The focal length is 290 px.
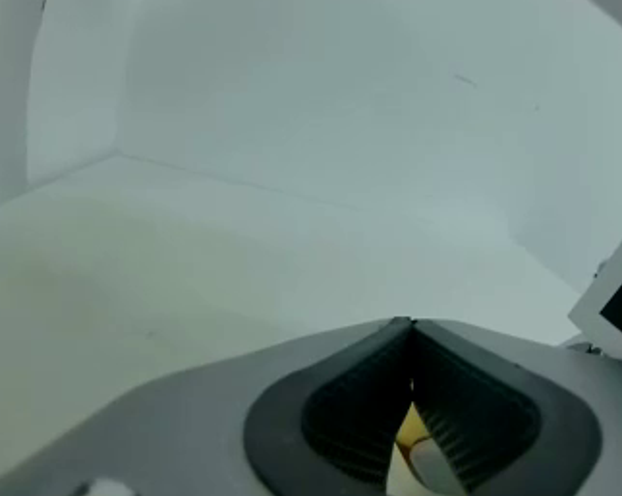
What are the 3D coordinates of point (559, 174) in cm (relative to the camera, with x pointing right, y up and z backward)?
(52.2, 13.8, -45.8)

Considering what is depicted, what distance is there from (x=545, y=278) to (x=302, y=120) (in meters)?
0.49

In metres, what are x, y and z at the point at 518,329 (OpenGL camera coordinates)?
(0.230, -0.107, -0.284)

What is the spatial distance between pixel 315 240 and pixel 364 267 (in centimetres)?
7.5

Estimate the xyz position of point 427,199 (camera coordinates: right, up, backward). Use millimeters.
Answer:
(213, 85, -503)

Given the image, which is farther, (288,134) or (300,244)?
(288,134)

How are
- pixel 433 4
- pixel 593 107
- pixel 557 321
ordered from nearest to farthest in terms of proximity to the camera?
pixel 557 321 < pixel 433 4 < pixel 593 107

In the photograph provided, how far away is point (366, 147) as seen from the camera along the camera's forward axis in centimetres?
46.3

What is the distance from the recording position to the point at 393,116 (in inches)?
17.10

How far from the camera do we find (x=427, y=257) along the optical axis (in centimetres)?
40.7

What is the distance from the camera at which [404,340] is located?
0.10 meters

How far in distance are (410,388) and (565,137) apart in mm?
632

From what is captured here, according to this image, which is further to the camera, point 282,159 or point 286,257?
point 282,159

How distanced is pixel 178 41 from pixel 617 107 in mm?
910

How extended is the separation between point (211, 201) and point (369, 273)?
238 millimetres

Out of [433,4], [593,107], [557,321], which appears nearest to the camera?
[557,321]

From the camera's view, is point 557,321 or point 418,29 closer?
point 557,321

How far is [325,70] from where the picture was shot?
407 mm

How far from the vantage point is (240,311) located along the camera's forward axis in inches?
10.29

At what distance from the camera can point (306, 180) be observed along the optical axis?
49.7 centimetres

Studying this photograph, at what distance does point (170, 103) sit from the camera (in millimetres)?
446

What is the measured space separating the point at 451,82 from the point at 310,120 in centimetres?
25.1

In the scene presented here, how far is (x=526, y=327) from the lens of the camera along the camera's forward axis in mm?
289
